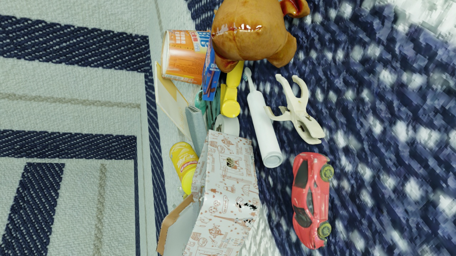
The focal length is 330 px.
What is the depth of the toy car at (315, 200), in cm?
36.1
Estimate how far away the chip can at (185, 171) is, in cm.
83.1
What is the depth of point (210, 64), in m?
0.652
